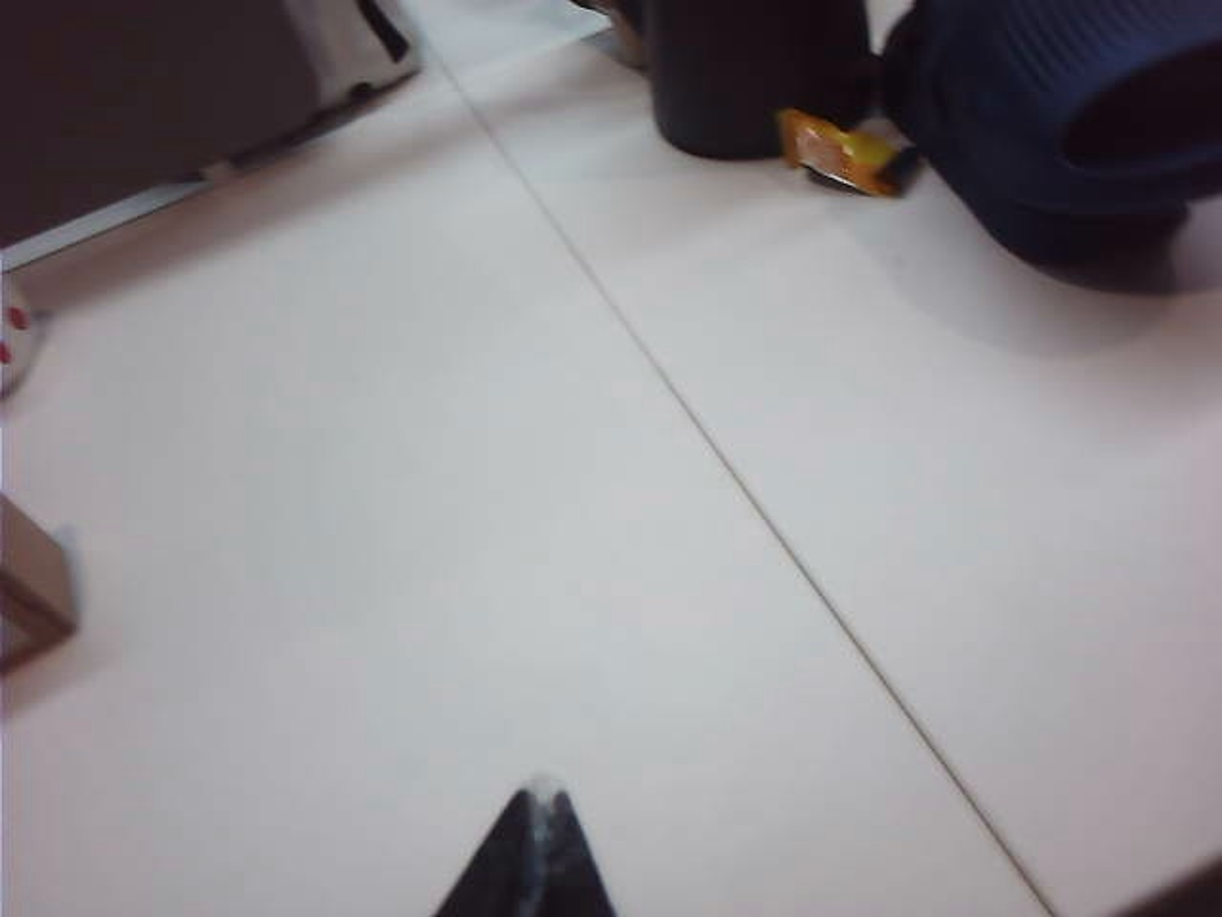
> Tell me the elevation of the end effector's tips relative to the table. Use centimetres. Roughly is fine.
Roughly 19 centimetres
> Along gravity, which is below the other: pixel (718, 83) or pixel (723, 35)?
Pixel (718, 83)
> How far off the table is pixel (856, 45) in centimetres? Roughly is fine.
Roughly 4 centimetres
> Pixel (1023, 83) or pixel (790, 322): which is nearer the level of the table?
Pixel (790, 322)
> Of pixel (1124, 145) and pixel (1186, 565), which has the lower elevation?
Pixel (1186, 565)
